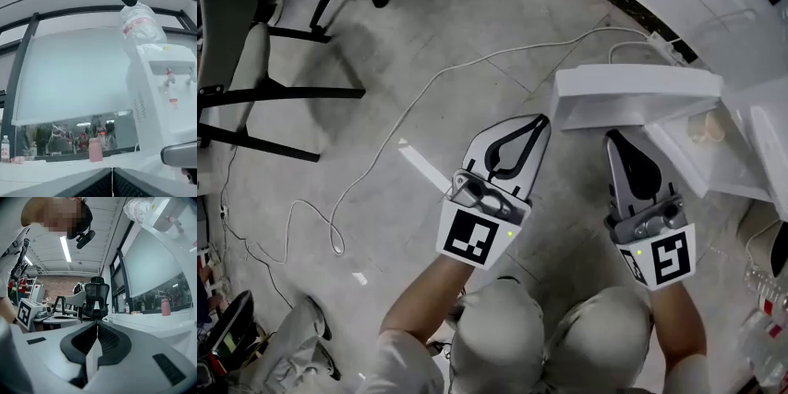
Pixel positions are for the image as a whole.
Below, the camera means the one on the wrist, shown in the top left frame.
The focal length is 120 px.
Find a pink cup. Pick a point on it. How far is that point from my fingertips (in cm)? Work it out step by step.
Where the fingertips would meet: at (117, 164), depth ~ 11.0 cm
Pink cup: at (96, 150), depth ~ 66.7 cm
Ahead = object depth - fingertip depth = 66.7 - 11.0 = 55.7 cm
Right of the fingertips ~ -8.0 cm
Down from the fingertips ~ 18.2 cm
Straight-line distance = sqrt(ahead**2 + right**2 + down**2) = sqrt(55.7**2 + (-8.0)**2 + 18.2**2) = 59.1 cm
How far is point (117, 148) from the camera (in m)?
1.017
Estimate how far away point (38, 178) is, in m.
0.591
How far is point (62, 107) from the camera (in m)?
1.108
